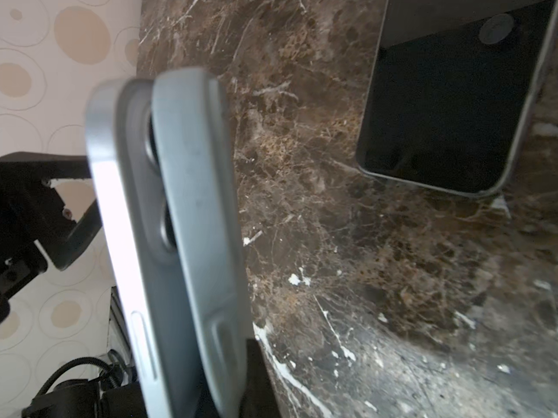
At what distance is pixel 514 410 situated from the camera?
13.7 centimetres

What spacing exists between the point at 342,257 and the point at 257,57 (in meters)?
0.182

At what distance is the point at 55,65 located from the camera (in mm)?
504

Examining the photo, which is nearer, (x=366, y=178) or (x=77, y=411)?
(x=366, y=178)

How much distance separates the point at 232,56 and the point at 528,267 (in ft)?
0.903

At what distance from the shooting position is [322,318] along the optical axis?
0.205 m

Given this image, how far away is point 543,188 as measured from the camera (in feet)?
0.426

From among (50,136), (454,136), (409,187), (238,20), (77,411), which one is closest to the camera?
(454,136)

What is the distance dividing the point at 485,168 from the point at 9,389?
85.0 centimetres

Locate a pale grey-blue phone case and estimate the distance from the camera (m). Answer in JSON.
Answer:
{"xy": [203, 211], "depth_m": 0.055}

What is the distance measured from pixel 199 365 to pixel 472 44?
0.530 ft

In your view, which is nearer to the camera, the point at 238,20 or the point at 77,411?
the point at 238,20

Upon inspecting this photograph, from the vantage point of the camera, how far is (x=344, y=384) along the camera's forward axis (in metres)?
0.194

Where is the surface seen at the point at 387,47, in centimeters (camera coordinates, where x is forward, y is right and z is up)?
(16.6, 5.8, 8.4)

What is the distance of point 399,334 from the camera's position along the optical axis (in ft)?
0.556

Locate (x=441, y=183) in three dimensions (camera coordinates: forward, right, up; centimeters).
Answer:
(14.8, 7.4, 1.2)

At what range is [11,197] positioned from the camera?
0.458 ft

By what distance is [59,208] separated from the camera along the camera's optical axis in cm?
15.1
